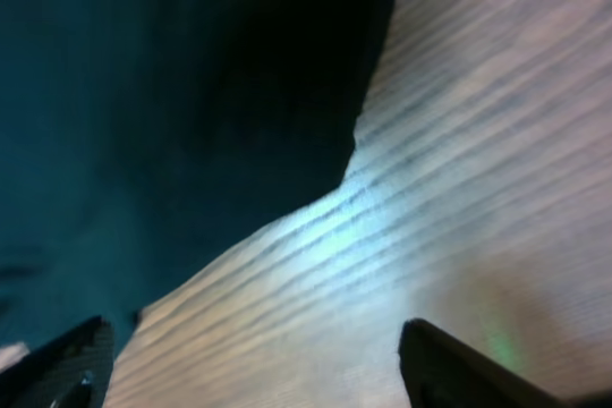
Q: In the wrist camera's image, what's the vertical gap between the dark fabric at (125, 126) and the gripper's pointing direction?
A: Up: 4.2 centimetres.
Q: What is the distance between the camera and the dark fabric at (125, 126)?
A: 13.0 centimetres.
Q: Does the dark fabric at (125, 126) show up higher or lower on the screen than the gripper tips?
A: Higher.
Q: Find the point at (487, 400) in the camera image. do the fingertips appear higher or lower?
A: Higher.
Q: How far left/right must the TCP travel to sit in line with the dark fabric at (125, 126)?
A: Left: 4.7 centimetres.
